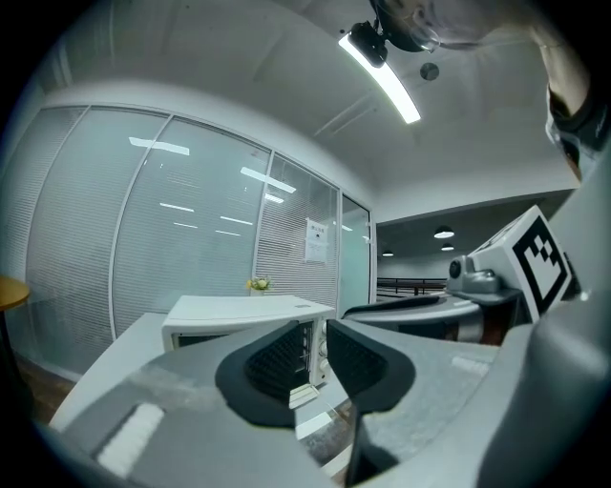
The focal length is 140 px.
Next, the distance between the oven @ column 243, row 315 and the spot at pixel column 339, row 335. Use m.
0.3 m
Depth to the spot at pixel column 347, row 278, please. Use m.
2.0 m
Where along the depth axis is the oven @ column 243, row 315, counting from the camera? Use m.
0.3 m
